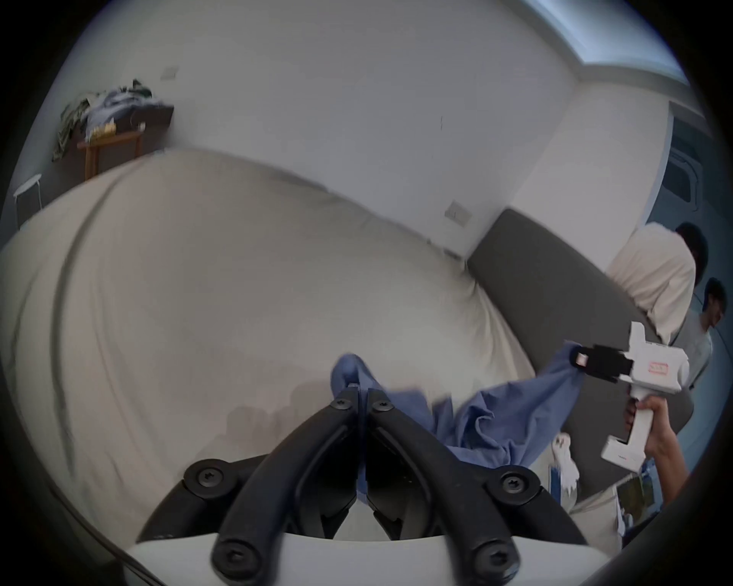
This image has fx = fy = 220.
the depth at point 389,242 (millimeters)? 945 mm
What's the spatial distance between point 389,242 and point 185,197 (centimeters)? 81.5 cm
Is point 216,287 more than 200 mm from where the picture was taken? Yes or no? Yes
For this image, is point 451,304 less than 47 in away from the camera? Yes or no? Yes
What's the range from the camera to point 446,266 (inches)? 43.7 in
